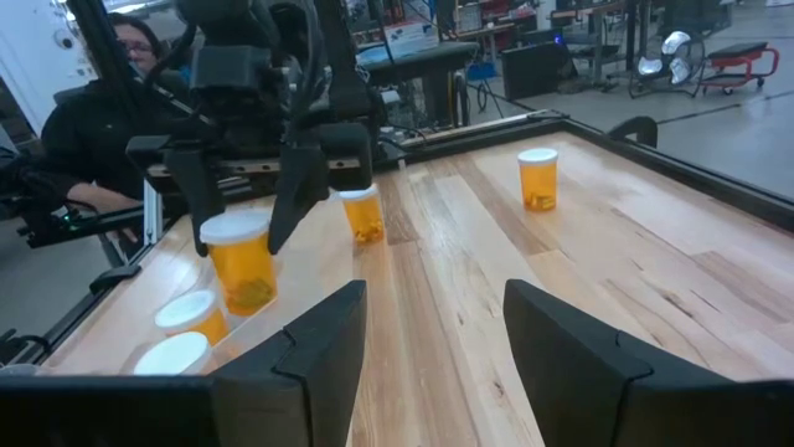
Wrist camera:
How far must the fingertips go to be at the white cap @ x=236, y=227? Measure in m. Just the number. 0.212
